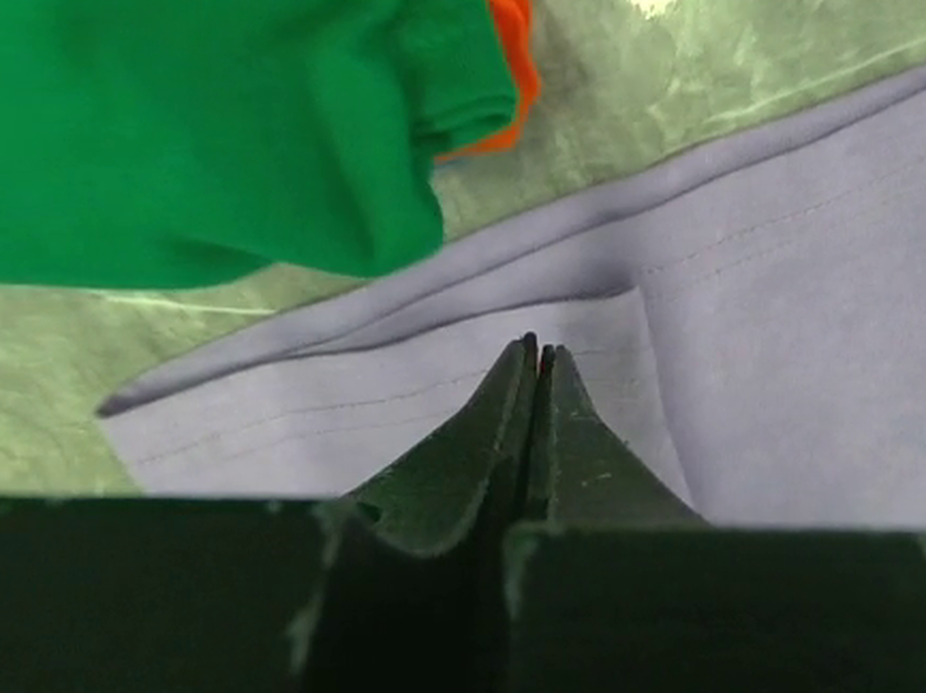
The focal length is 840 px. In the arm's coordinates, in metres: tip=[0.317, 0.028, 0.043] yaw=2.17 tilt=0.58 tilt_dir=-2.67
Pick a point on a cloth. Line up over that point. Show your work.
Cloth: at (197, 43)
Where the gripper would land: (537, 298)
Error right in the picture ≈ -0.043 m
Error up in the picture ≈ 0.057 m
Picture right, in the arm's axes = (cos(yaw), sin(yaw)) = (cos(2.17), sin(2.17)) = (-0.564, 0.826)
Picture up, in the arm's axes = (-sin(yaw), cos(yaw)) = (-0.826, -0.564)
Move = error right × picture right + error up × picture up = -0.043 × (-0.564, 0.826) + 0.057 × (-0.826, -0.564) = (-0.023, -0.068) m
Target = tip + move = (0.317, 0.028) + (-0.023, -0.068) = (0.294, -0.040) m
Length of the move = √((-0.023)² + (-0.068)²) = 0.072 m
Lined up to begin with (within 0.02 m)? 0.072 ≥ 0.02, so no
